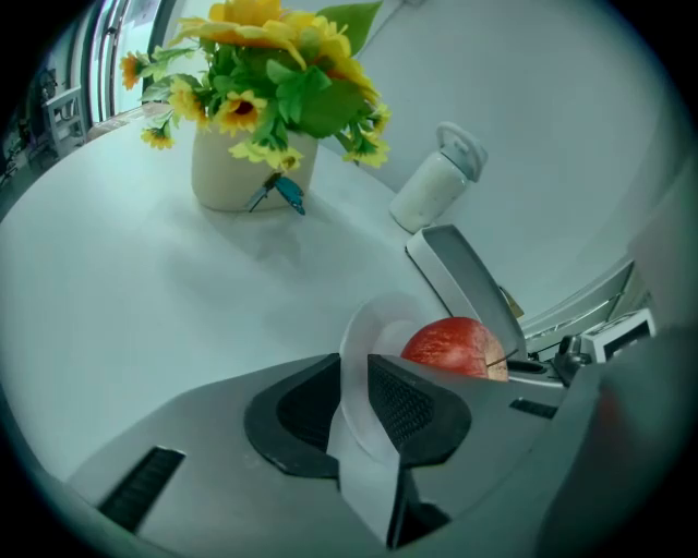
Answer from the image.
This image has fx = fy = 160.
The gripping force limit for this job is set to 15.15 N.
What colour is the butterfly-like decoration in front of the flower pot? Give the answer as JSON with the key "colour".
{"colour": "blue"}
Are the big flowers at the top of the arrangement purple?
No, the big flowers at the top are yellow.
Is the spot at pixel (407, 241) at a shallower depth than the spot at pixel (398, 398)?
No.
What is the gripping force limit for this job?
15.15 N
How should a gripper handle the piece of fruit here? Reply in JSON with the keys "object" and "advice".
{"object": "apple", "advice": "Grip it gently around its sides and lift slowly, so it doesn't bruise or roll away."}
Compute the depth of the pale vase at (256, 168) in camera coordinates. [cm] A rough figure will do.
About 10cm.
I'd like to know the distance between the pale vase at (256, 168) and the spot at pixel (407, 241). [cm] A rough figure will do.
~23cm
